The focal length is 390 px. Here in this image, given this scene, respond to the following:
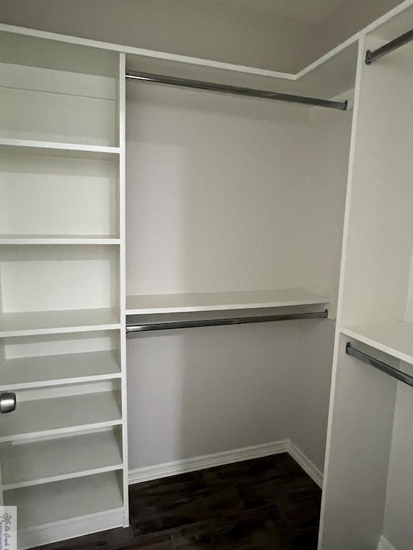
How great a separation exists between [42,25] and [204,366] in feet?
6.28

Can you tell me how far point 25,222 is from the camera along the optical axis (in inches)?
73.6

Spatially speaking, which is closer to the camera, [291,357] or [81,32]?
[81,32]

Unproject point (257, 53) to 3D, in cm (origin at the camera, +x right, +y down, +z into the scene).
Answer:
(28, -122, 215)

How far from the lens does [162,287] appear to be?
216cm

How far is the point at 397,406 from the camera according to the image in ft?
5.76

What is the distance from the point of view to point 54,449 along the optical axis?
6.59 feet

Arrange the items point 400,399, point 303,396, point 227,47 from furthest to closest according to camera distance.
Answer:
point 303,396
point 227,47
point 400,399

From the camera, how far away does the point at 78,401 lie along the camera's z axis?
2.01m

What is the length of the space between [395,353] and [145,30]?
1853mm

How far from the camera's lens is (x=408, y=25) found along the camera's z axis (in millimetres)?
1381

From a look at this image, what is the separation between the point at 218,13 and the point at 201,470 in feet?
8.52

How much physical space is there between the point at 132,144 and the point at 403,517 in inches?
85.7

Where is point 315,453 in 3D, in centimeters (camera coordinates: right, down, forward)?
(65, 107, 234)

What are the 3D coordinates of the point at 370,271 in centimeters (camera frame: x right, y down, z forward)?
(68, -1, 162)

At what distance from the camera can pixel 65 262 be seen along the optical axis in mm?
1956

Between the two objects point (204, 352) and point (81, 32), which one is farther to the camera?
point (204, 352)

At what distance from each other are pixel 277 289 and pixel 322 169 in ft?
2.46

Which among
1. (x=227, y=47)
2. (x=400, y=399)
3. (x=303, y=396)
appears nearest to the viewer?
(x=400, y=399)

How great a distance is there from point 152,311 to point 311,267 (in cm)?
104

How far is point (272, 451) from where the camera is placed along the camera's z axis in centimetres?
258

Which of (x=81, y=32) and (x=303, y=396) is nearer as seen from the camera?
(x=81, y=32)

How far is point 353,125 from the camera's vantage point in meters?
1.51
